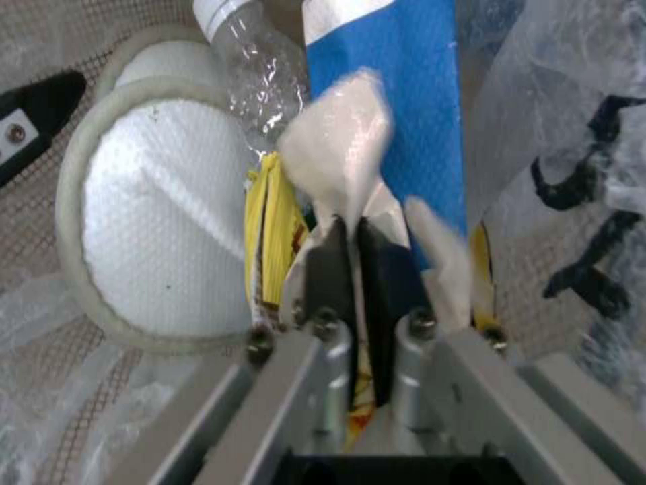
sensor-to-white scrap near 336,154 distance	5.3 inches
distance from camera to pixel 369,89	5.4 inches
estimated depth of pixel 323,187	5.5 inches
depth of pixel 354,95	5.4 inches
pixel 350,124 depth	5.3 inches
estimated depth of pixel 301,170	5.6 inches
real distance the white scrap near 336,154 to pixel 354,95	0.8 inches
